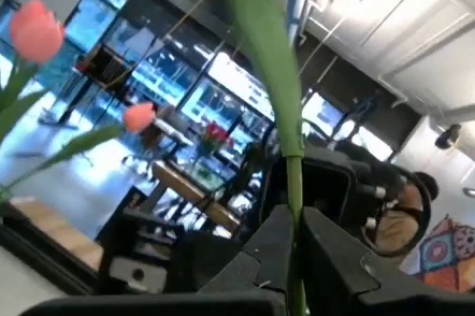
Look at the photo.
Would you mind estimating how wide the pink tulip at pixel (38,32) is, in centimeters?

5.3 centimeters

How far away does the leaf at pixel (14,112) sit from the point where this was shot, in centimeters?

34.9 centimeters

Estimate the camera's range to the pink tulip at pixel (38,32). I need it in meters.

0.327 meters

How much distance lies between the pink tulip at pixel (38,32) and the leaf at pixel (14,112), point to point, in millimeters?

85 millimeters

